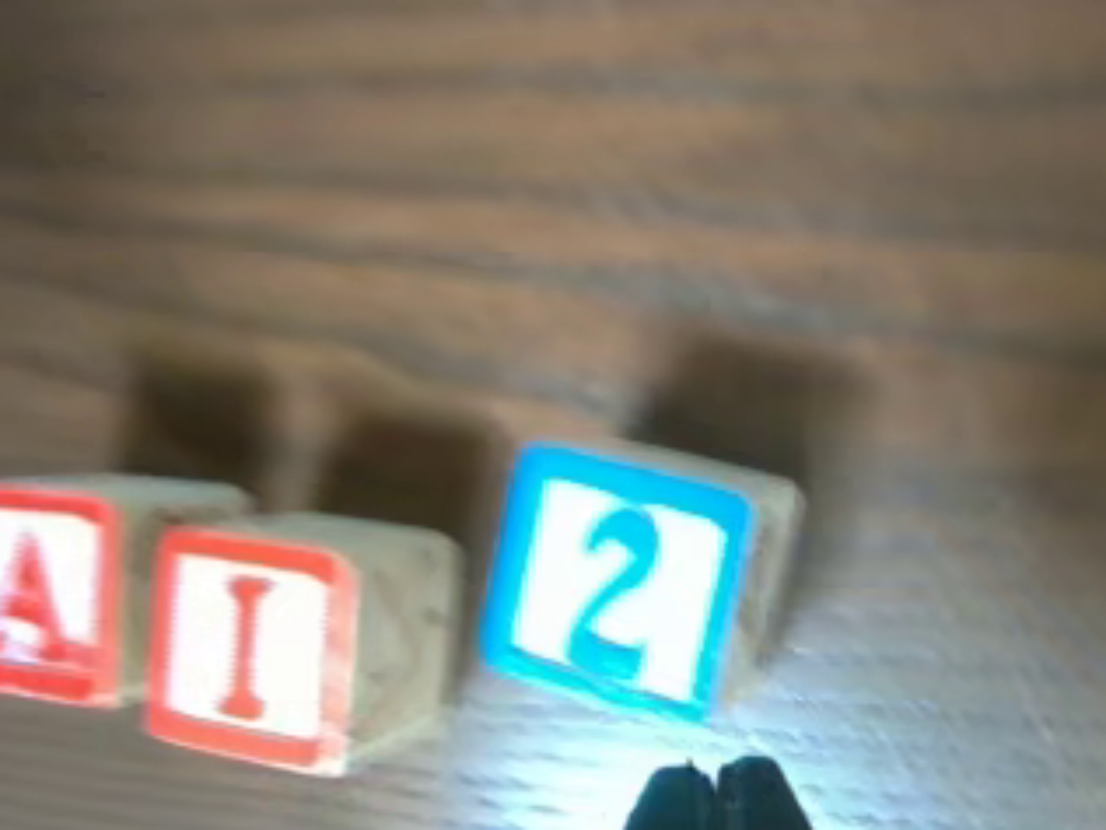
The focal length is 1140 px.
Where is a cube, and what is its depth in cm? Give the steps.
Pixel: (309, 597)
Edge pixels: (159, 621), (450, 663)
Apparent size = sqrt((450 - 159)^2 + (663 - 621)^2) = 294 px
True size: about 4.1 cm
Distance = focal length * true size / apparent size = 1140 * 4.1 / 294 = 15.9 cm
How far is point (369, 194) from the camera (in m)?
0.184
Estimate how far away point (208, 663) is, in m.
0.155
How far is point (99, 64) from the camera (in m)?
0.200
